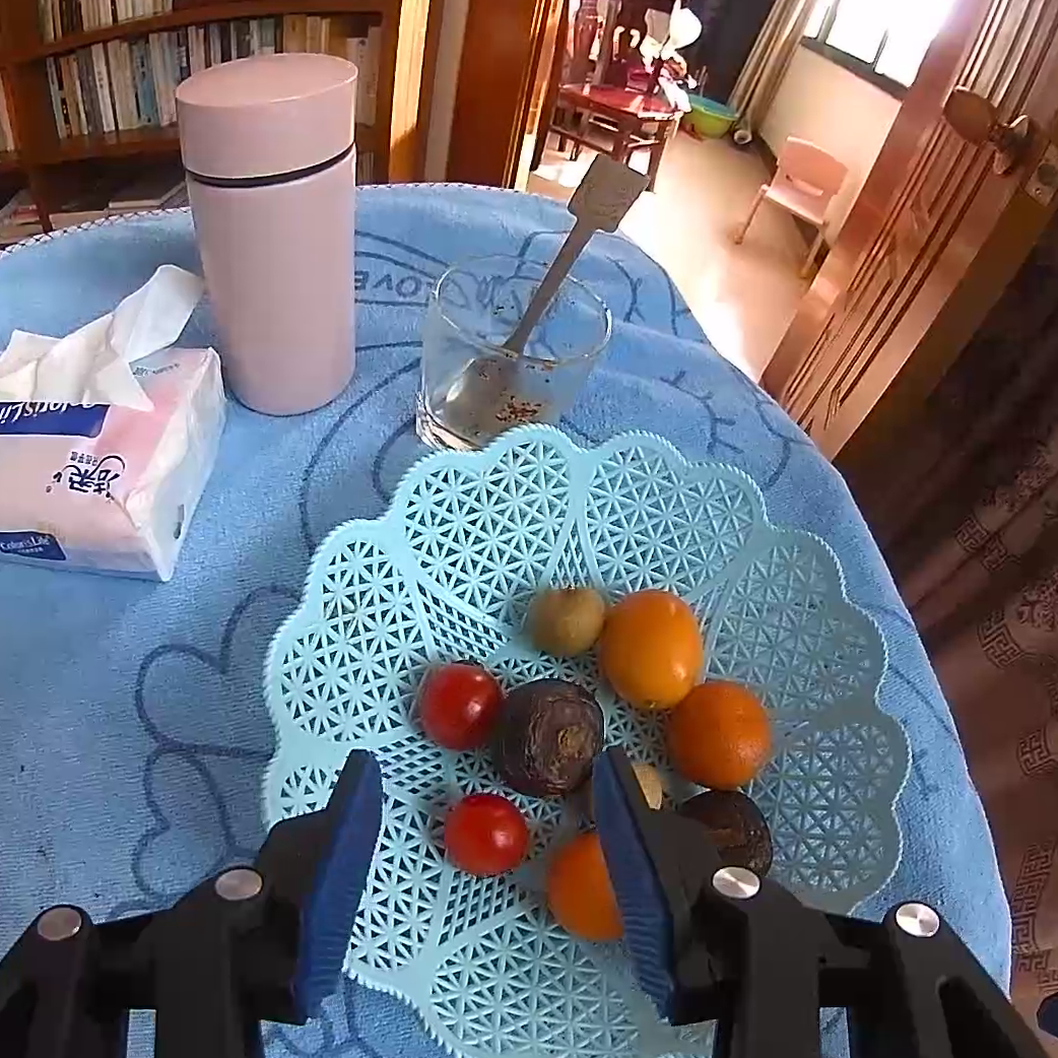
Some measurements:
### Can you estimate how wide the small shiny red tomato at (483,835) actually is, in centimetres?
2.6cm

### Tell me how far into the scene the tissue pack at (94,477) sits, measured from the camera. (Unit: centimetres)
Estimated at 19.0cm.

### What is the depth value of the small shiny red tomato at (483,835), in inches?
It's 7.3in away.

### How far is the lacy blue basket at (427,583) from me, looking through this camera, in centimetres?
Looks like 21.8cm.

